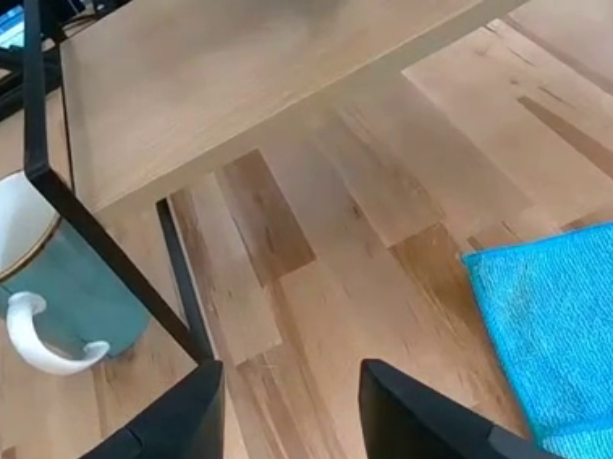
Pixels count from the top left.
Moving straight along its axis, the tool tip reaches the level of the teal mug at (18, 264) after 181 millimetres.
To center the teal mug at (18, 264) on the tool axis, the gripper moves 139 millimetres left and 31 millimetres down.
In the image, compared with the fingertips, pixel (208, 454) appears lower.
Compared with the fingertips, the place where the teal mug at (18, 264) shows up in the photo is higher.
